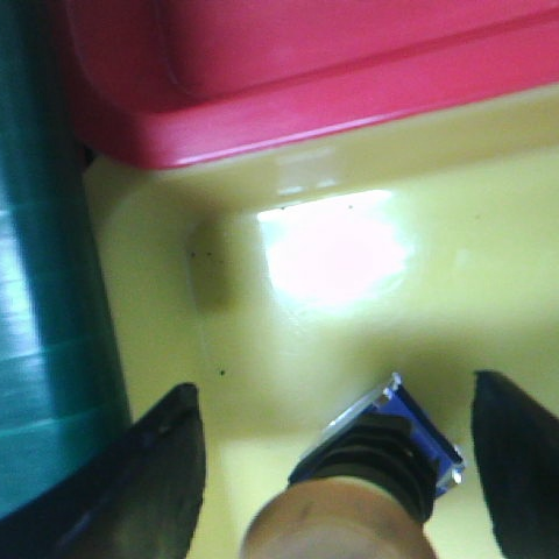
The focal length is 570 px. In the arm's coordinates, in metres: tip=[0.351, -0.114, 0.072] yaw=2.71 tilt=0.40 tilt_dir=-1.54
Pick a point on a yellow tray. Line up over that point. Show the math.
Yellow tray: at (517, 235)
Going straight down, the gripper lands at: (380, 369)
Error right in the image ≈ 0.040 m
Error up in the image ≈ 0.039 m
Image right, in the arm's axes = (cos(yaw), sin(yaw)) = (cos(2.71), sin(2.71)) = (-0.908, 0.418)
Image up, in the arm's axes = (-sin(yaw), cos(yaw)) = (-0.418, -0.908)
Move = error right × image right + error up × image up = 0.040 × (-0.908, 0.418) + 0.039 × (-0.418, -0.908) = (-0.053, -0.019) m
Target = tip + move = (0.351, -0.114) + (-0.053, -0.019) = (0.298, -0.133) m
Distance to move = √((-0.053)² + (-0.019)²) = 0.056 m
Lined up already (within 0.02 m)? 0.056 ≥ 0.02, so no
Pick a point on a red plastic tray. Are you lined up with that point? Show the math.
Red plastic tray: at (178, 82)
Going straight down, the gripper lands at: (380, 369)
Error right in the image ≈ -0.060 m
Error up in the image ≈ 0.090 m
Image right, in the arm's axes = (cos(yaw), sin(yaw)) = (cos(2.71), sin(2.71)) = (-0.908, 0.418)
Image up, in the arm's axes = (-sin(yaw), cos(yaw)) = (-0.418, -0.908)
Move = error right × image right + error up × image up = -0.060 × (-0.908, 0.418) + 0.090 × (-0.418, -0.908) = (0.017, -0.107) m
Target = tip + move = (0.351, -0.114) + (0.017, -0.107) = (0.368, -0.221) m
Distance to move = √(0.017² + (-0.107)²) = 0.108 m
Lined up (within 0.02 m)? 0.108 ≥ 0.02, so no
